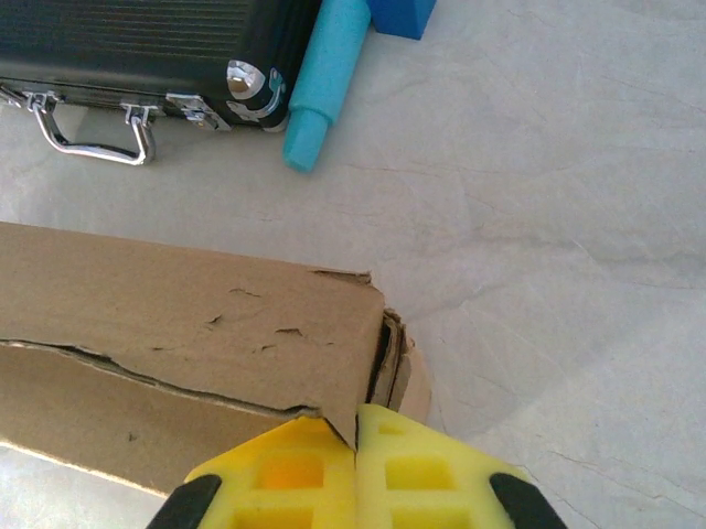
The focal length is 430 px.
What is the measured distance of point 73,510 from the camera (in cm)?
28.6

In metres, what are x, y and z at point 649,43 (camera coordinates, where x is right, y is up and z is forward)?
(0.174, 0.128, 0.248)

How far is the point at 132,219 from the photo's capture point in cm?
31.8

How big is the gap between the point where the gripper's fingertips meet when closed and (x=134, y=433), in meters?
0.06

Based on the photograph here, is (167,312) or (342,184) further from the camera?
(342,184)

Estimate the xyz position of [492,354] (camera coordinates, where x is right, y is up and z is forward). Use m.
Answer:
(0.080, -0.049, 0.238)

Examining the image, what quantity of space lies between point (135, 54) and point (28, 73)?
96 mm

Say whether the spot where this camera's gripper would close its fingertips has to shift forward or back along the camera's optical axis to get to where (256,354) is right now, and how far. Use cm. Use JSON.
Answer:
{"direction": "back", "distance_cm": 1.9}

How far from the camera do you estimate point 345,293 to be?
9.2 centimetres

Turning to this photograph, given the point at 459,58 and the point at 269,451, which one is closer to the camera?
the point at 269,451

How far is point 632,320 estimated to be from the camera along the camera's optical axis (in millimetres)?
224

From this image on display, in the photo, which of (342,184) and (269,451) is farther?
(342,184)

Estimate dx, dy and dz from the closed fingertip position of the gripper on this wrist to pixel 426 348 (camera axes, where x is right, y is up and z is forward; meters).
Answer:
(0.043, -0.012, 0.155)

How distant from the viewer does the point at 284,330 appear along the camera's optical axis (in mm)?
80

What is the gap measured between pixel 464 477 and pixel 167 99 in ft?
0.94

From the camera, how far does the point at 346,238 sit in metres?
0.27

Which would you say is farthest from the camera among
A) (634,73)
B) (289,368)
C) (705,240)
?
(634,73)

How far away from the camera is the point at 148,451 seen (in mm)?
107

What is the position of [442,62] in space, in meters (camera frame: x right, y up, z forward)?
(0.061, 0.132, 0.278)

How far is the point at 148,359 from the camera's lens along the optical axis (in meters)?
0.07

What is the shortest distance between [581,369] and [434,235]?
10.7cm

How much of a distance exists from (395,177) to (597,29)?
0.15m

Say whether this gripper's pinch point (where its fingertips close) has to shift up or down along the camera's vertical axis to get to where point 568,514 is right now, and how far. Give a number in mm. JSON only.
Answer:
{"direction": "down", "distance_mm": 90}

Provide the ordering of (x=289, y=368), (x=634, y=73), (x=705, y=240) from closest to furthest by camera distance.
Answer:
(x=289, y=368) < (x=705, y=240) < (x=634, y=73)

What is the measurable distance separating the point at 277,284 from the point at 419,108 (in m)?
0.22

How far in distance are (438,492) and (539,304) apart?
199mm

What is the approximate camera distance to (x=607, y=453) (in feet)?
0.71
